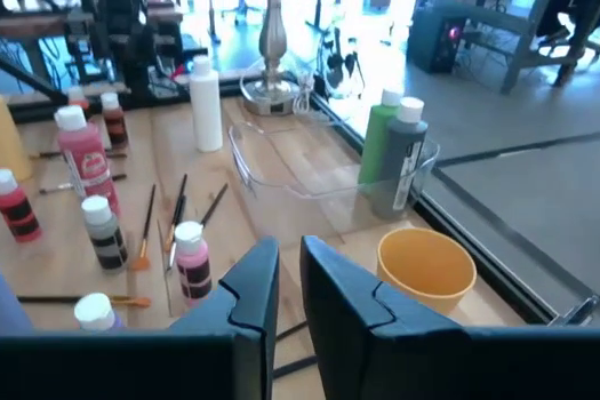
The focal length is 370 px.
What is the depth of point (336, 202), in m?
0.473
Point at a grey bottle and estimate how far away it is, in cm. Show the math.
Pixel: (101, 221)
Endpoints: (91, 238), (120, 229)
Apparent size = sqrt((120 - 91)**2 + (238 - 229)**2) = 30 px
True size ~ 3.2 cm
Depth = focal length * true size / apparent size = 370 * 3.2 / 30 = 39.5 cm
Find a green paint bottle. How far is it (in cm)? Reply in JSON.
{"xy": [383, 112], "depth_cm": 48.5}
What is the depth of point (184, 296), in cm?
41.9
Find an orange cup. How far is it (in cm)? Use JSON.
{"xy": [426, 266], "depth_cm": 35.8}
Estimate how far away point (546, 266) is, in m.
1.544
